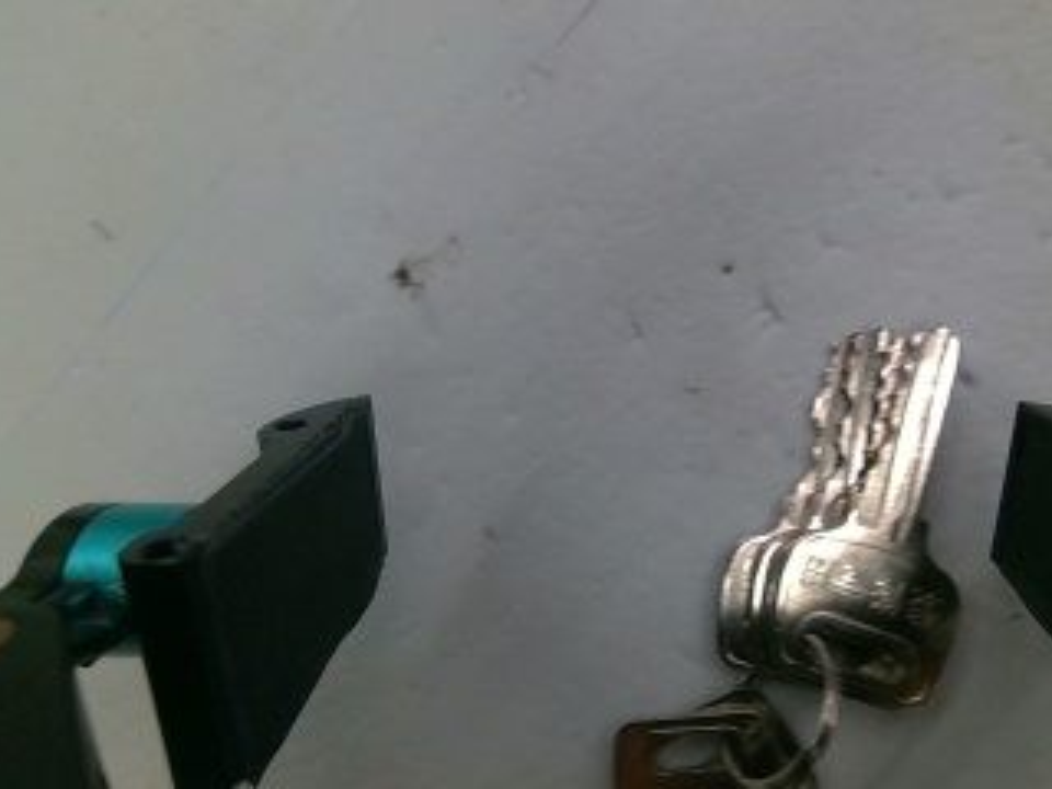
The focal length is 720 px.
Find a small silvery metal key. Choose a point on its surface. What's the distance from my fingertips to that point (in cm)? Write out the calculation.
Where the fingertips would meet: at (679, 441), depth: about 11.4 cm
Small silvery metal key: at (836, 580), depth: about 10.3 cm
Ahead = object depth - fingertip depth = 10.3 - 11.4 = -1.1 cm
Right of the fingertips: about 2.2 cm
Down from the fingertips: about 1.9 cm
Straight-line distance = sqrt(ahead^2 + right^2 + down^2) = sqrt((-1.1)^2 + 2.2^2 + 1.9^2) = 3.1 cm
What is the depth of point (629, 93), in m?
0.121
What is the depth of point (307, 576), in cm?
7.6
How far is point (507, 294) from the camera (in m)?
0.118
